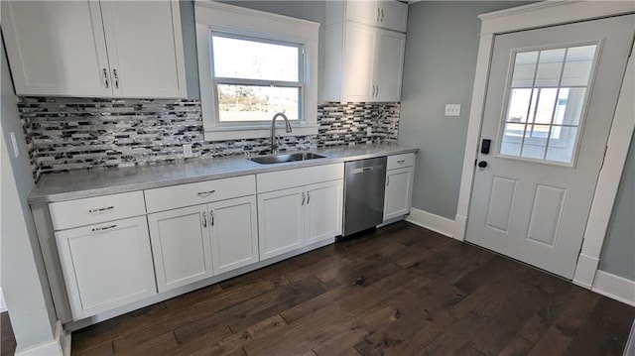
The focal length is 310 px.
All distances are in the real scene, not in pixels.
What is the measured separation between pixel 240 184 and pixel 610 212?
2.69 meters

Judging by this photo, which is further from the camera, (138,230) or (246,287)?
(246,287)

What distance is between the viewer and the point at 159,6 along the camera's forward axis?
1939mm

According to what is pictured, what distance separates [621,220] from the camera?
218 centimetres

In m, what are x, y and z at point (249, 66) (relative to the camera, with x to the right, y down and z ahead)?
(-0.61, -0.99, 2.73)

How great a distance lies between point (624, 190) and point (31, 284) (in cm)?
367

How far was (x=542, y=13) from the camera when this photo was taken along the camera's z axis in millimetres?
2342

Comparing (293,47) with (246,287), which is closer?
(246,287)

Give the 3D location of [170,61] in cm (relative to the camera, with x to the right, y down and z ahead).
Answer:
(-98, -78, 204)

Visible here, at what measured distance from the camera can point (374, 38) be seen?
3.08 meters

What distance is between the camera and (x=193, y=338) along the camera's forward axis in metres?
1.84

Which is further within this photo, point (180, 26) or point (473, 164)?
point (473, 164)

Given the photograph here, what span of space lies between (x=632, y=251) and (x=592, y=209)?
35cm

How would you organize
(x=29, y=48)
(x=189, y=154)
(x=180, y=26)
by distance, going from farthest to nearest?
1. (x=189, y=154)
2. (x=180, y=26)
3. (x=29, y=48)

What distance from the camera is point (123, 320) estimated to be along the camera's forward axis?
6.48 ft

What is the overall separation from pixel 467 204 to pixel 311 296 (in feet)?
6.10

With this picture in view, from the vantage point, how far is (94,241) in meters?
1.78

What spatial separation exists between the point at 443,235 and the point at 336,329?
73.1 inches

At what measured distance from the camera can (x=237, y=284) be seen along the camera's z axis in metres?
2.38

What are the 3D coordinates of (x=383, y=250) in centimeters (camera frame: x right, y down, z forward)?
(64, 70, 294)

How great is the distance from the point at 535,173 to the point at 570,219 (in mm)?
433

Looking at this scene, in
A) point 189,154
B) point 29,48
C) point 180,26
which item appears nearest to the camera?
point 29,48

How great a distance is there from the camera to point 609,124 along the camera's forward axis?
214 centimetres
